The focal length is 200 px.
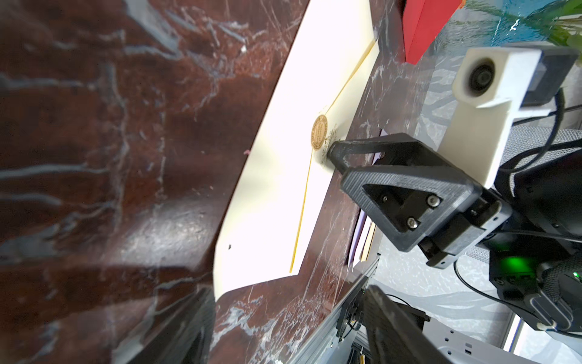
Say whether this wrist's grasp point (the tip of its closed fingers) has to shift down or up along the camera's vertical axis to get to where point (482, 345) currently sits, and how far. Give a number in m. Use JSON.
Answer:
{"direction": "down", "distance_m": 0.205}

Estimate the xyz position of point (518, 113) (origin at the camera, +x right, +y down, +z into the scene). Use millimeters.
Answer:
(145, -40, 129)

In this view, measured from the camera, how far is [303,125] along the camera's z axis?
0.14m

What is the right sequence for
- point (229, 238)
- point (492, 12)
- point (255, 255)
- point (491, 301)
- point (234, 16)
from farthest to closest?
point (491, 301) → point (492, 12) → point (255, 255) → point (229, 238) → point (234, 16)

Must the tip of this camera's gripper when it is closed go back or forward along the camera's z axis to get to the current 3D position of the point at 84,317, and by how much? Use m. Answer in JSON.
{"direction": "back", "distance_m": 0.030}

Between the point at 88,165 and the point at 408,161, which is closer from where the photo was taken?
the point at 88,165

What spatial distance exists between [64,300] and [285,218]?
109 millimetres

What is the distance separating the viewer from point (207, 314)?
86 millimetres

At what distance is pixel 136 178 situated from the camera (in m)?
0.07

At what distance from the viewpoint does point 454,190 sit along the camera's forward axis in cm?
13.3

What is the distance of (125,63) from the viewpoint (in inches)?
2.27

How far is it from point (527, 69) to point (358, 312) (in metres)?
0.49

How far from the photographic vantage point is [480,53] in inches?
5.16

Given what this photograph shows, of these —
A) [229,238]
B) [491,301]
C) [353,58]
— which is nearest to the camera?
[229,238]

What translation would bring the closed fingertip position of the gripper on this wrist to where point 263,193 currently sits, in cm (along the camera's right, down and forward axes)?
(-1.6, -4.3, 2.6)

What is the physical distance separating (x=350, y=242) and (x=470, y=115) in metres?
0.23

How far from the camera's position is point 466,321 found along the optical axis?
2.029 feet

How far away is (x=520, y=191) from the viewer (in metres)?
0.17

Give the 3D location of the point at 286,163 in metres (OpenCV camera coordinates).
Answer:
(-0.002, -0.010, 0.132)

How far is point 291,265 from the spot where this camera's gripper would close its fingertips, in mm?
84

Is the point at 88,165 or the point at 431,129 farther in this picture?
the point at 431,129

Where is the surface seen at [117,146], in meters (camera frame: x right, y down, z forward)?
(-0.051, -0.010, 0.061)

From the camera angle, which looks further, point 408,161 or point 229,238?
point 408,161

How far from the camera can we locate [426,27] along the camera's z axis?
0.32m

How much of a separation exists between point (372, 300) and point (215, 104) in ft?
0.32

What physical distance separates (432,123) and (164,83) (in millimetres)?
853

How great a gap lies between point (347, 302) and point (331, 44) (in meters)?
0.43
